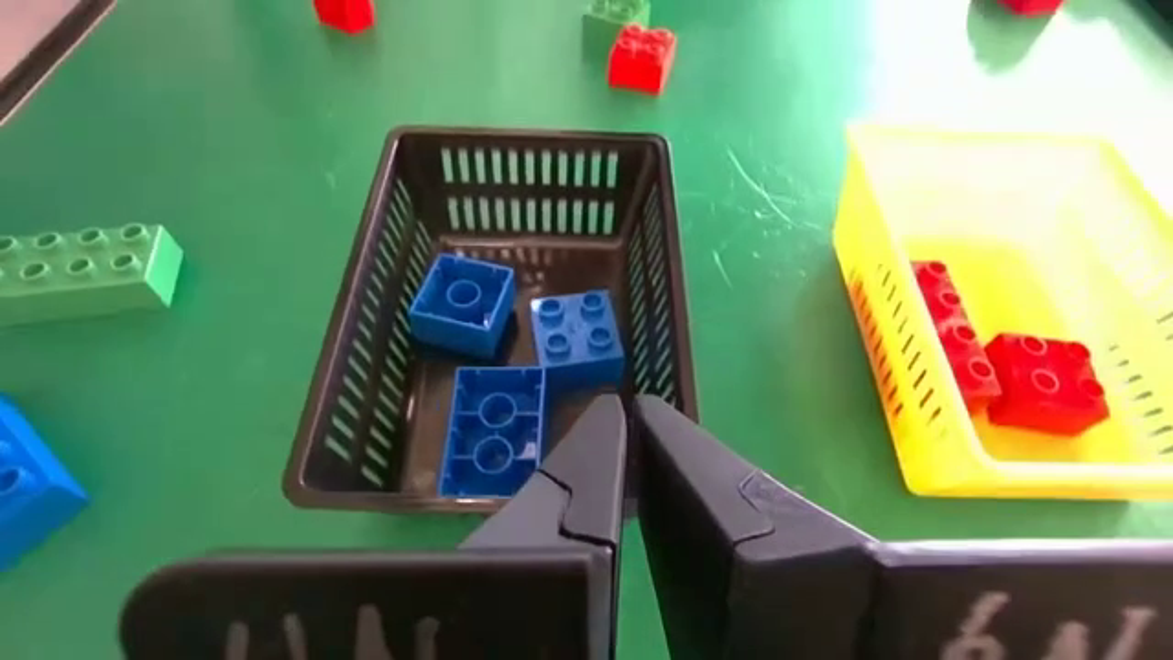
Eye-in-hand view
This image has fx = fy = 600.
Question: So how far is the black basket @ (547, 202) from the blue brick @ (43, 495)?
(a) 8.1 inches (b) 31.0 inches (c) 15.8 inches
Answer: (a)

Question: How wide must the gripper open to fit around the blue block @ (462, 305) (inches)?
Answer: 1.4 inches.

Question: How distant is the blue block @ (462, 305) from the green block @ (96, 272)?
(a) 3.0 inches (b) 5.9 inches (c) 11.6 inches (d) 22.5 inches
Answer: (b)

